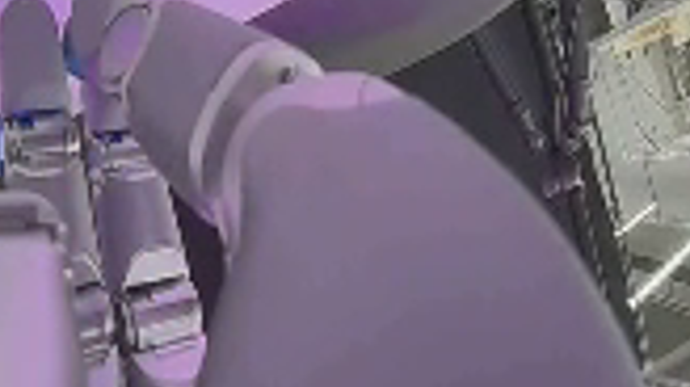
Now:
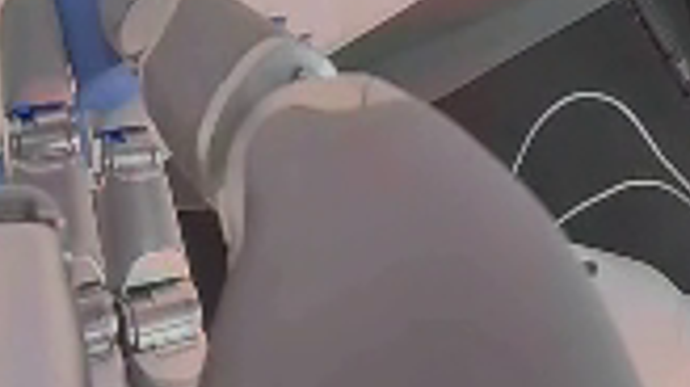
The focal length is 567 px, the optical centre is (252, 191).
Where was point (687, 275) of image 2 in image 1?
hidden
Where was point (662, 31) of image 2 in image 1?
[507, 78]
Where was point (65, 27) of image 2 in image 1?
moved
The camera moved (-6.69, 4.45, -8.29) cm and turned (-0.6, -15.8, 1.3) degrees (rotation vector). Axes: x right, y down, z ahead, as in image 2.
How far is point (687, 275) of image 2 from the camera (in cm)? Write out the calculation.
Match in image 1: hidden, so can't triangulate
Depth by eye ≈ 64.4 cm
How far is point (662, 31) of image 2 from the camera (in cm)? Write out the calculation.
Match in image 1: (507, 78)
Lens distortion: too large to triangulate
Depth by eye ≈ 65.8 cm
